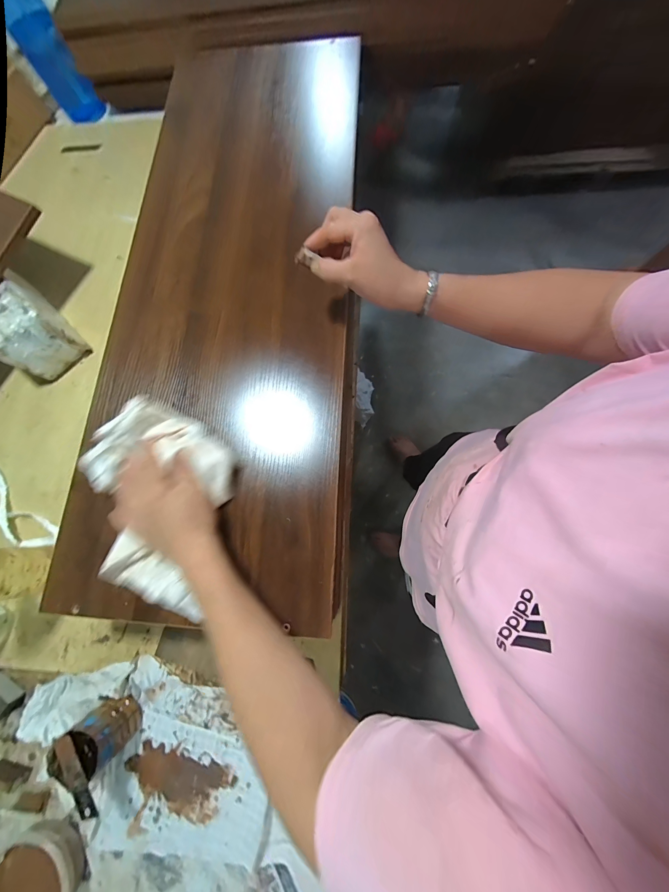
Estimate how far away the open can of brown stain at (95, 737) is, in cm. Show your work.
Opposite edges: (54, 778), (135, 699)
Real size: about 15.3 cm
Apparent size = sqrt((135 - 54)^2 + (778 - 699)^2) = 113 px
Focal length: about 290 px
Depth = focal length * real size / apparent size = 290 * 15.3 / 113 = 39.3 cm
